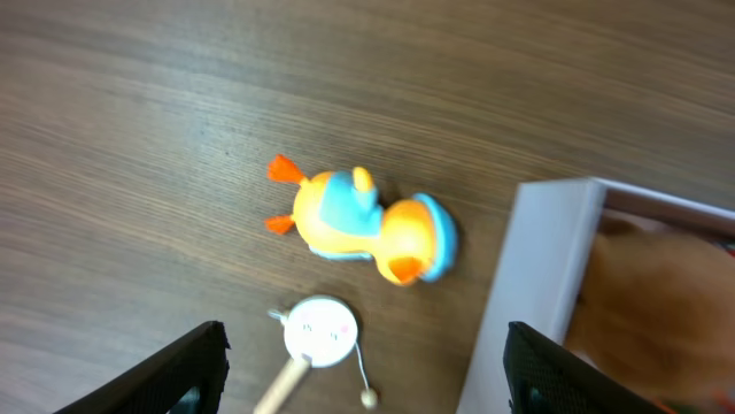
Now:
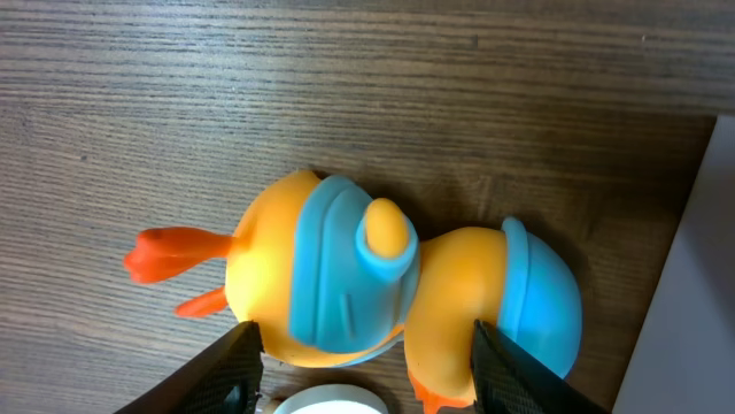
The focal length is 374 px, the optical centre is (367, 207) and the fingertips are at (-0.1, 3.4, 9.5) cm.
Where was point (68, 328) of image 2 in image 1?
[175, 248]
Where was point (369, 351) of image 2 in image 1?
[354, 241]
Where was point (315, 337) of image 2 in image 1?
[330, 220]
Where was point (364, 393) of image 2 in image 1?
[343, 302]
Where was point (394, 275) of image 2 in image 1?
[365, 203]
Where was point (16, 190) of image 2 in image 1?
[182, 163]
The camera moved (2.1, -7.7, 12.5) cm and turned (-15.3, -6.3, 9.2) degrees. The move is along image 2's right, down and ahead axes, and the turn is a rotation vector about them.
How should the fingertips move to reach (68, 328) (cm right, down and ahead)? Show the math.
Match in image 1: (175, 248)
Lens distortion: small
Without the rotation = (175, 248) rotated by (15.3, 6.3, -9.2) degrees = (226, 174)
Shift in x = 226 - 68 = 158 px
Pixels from centre = 226 - 367 = -141 px
Depth = (focal length × move right - pixels from centre × move ahead) / shift = (374 × 2.1 - (-141) × 12.5) / 158 = (785.4 - (-1762.5)) / 158 = 2547.9 / 158 = 16.1 cm
Right of the camera ≈ -13.1 cm
Down from the camera ≈ 5.3 cm
From the fingertips = (right, down, depth) - fingertips = (-13.1, 5.3, 16.1) - (-0.1, 3.4, 9.5) = (-13.0, 1.9, 6.6) cm
If I closed now, would that point be between the fingertips? no
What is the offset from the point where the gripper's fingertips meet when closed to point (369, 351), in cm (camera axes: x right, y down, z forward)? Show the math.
Match in image 1: (354, 241)
Lens distortion: small
Without the rotation = (354, 241) rotated by (15.3, 6.3, -9.2) degrees = (393, 139)
Shift in y = 139 - 351 = -212 px
Pixels from centre = 139 - 207 = -68 px
Depth = (focal length × move down - pixels from centre × move ahead) / shift = (374 × (-7.7) - (-68) × 12.5) / (-212) = (-2879.8 - (-850)) / (-212) = -2029.8 / (-212) = 9.6 cm
Right of the camera = (x - centre x) × depth / focal length = (369 - 367) × 9.6 / 374 = 0.1 cm
Down from the camera = (y - centre y) × depth / focal length = (351 - 207) × 9.6 / 374 = 3.7 cm
From the fingertips = (right, down, depth) - fingertips = (0.1, 3.7, 9.6) - (-0.1, 3.4, 9.5) = (0.2, 0.3, 0.1) cm
If I closed now, would that point be between the fingertips? yes
